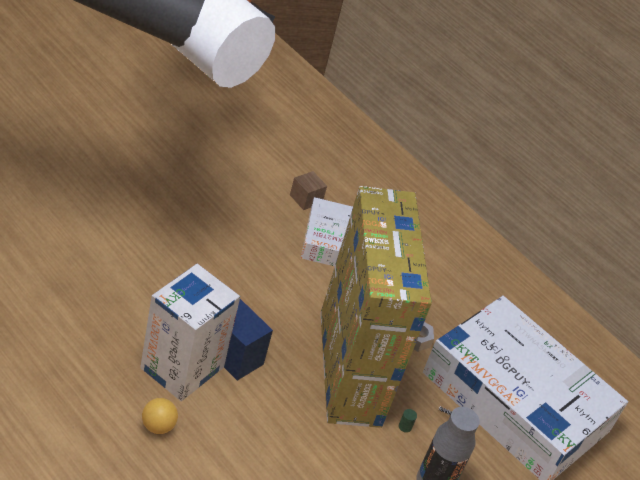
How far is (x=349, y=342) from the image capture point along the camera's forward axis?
126.6 cm

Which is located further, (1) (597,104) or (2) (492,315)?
(1) (597,104)

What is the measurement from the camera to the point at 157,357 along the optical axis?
1.304m

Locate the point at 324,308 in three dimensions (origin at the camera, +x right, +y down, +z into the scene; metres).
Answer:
(0.005, 0.080, 1.426)

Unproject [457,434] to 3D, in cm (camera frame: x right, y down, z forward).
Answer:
(13.9, 19.7, 122.9)

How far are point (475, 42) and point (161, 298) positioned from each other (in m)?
2.259

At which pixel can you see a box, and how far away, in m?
(524, 388), 1.350 m

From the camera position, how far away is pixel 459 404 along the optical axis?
1.390 metres

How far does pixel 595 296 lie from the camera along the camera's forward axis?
8.953 ft

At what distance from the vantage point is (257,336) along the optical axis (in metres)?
1.324

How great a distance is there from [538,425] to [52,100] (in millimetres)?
772

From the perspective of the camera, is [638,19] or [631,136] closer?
[631,136]

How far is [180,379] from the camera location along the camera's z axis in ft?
4.252

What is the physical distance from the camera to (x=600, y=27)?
3533mm

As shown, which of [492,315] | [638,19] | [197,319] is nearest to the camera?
[197,319]

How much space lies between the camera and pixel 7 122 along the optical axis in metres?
1.573

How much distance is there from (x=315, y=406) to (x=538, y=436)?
9.68 inches

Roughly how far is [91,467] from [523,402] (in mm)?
470
